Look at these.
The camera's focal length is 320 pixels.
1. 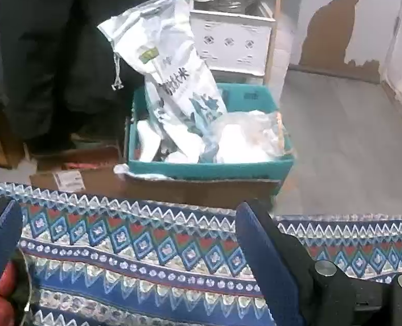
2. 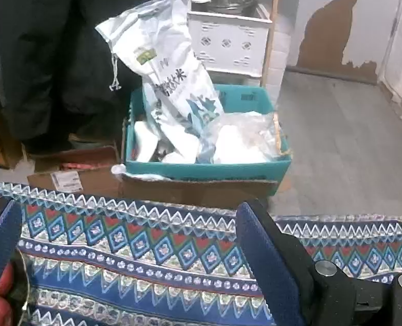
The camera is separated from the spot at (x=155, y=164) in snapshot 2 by 620mm.
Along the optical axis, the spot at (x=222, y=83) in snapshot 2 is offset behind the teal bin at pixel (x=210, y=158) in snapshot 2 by 192mm.
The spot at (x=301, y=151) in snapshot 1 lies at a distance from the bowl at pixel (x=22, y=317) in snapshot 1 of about 1146mm.
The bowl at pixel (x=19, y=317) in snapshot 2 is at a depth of 316mm.
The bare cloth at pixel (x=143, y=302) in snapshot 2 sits 413mm from the camera.
